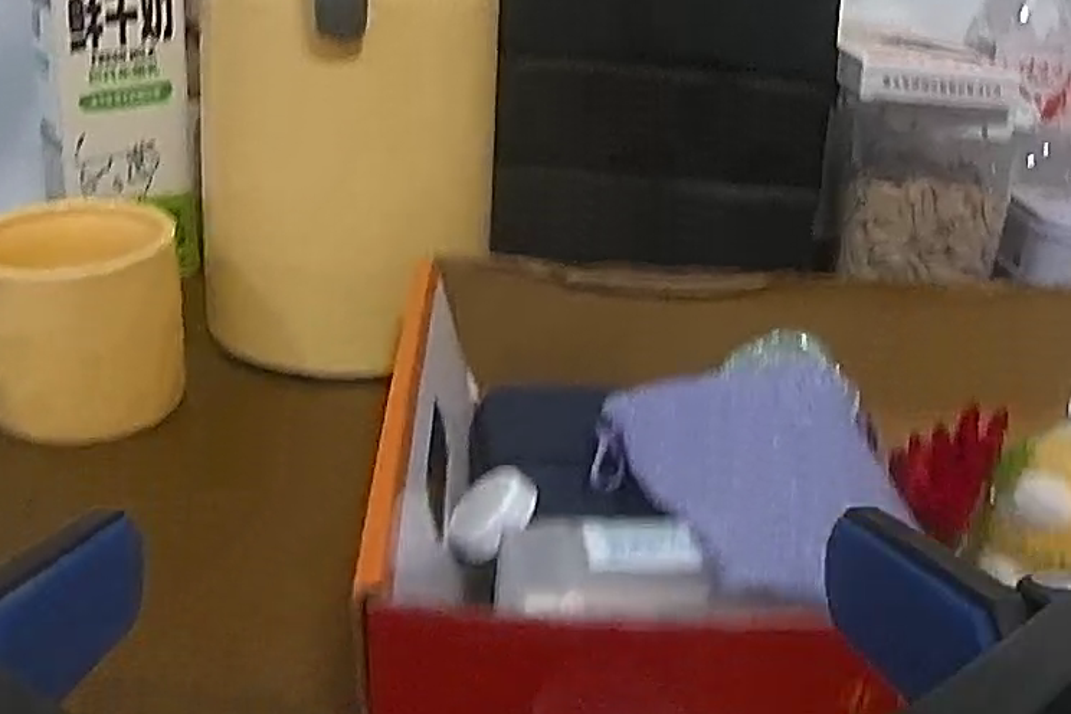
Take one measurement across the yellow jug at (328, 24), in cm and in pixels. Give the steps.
Real size ≈ 13.1 cm
Edges: (203, 20), (496, 30)
Size in the image = √((496 − 203)² + (30 − 20)²) = 293 px
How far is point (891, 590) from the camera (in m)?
0.118
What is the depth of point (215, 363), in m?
0.498
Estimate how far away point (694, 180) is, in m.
0.600
